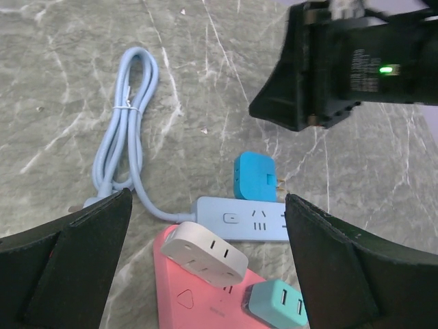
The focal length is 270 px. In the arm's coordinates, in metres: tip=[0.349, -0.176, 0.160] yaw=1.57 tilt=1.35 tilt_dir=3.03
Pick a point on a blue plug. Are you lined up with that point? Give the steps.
Blue plug: pixel (254, 177)
Going straight down, the gripper lands at: (152, 235)
Gap right in the picture ~ 0.117 m
Gap up in the picture ~ 0.082 m
Picture right, in the arm's axes = (cos(yaw), sin(yaw)) = (cos(1.57), sin(1.57)) = (0.001, 1.000)
Picture up, in the arm's axes = (-sin(yaw), cos(yaw)) = (-1.000, 0.001)
Move = gap right * picture right + gap up * picture up = 0.117 * (0.001, 1.000) + 0.082 * (-1.000, 0.001) = (-0.082, 0.117) m
New position = tip + move = (0.349, -0.176) + (-0.082, 0.117) = (0.267, -0.059) m
Length of the move = sqrt((-0.082)**2 + 0.117**2) = 0.143 m
Lined up (within 0.02 m)? 0.143 >= 0.02, so no
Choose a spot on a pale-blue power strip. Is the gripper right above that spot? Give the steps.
Pale-blue power strip: pixel (239, 219)
Going straight down, the gripper lands at: (152, 235)
Gap right in the picture ~ 0.087 m
Gap up in the picture ~ 0.023 m
Picture right, in the arm's axes = (cos(yaw), sin(yaw)) = (cos(1.57), sin(1.57)) = (0.001, 1.000)
Picture up, in the arm's axes = (-sin(yaw), cos(yaw)) = (-1.000, 0.001)
Move = gap right * picture right + gap up * picture up = 0.087 * (0.001, 1.000) + 0.023 * (-1.000, 0.001) = (-0.023, 0.087) m
New position = tip + move = (0.349, -0.176) + (-0.023, 0.087) = (0.326, -0.089) m
Length of the move = sqrt((-0.023)**2 + 0.087**2) = 0.090 m
Lined up (within 0.02 m)? 0.090 >= 0.02, so no
